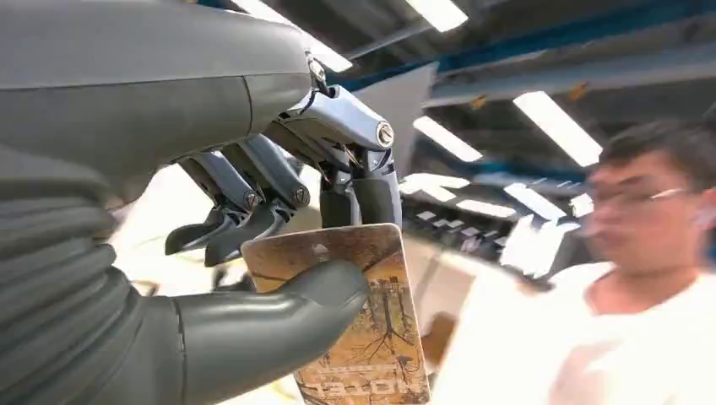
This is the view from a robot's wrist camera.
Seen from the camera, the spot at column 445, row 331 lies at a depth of 68.4 centimetres.
